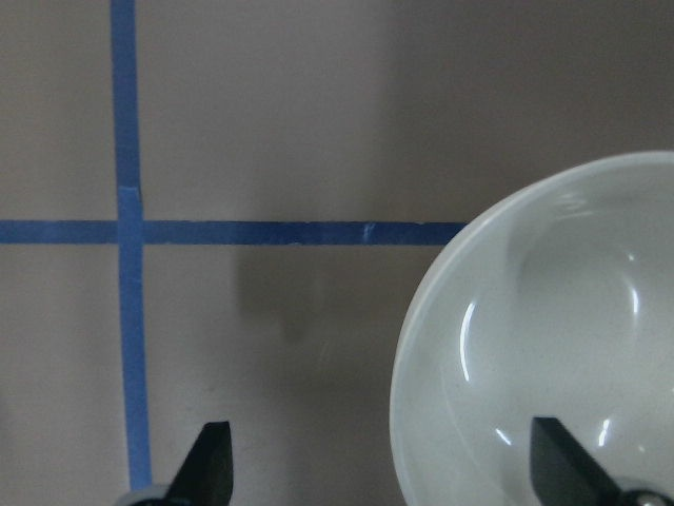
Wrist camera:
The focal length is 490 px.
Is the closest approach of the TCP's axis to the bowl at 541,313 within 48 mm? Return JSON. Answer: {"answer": false}
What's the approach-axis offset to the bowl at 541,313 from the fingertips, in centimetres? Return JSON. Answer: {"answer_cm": 5.0}
